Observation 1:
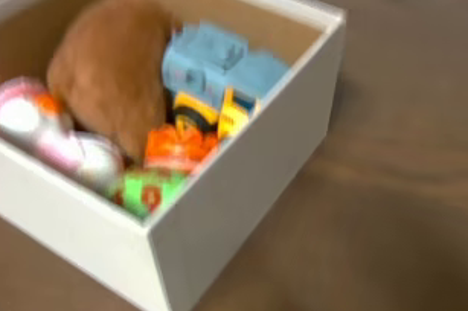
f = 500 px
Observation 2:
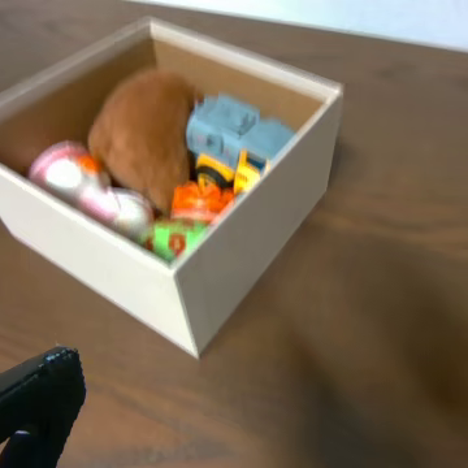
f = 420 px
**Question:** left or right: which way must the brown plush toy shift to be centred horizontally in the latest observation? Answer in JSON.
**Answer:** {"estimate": "right"}

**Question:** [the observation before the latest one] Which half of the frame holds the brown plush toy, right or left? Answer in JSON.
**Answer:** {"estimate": "left"}

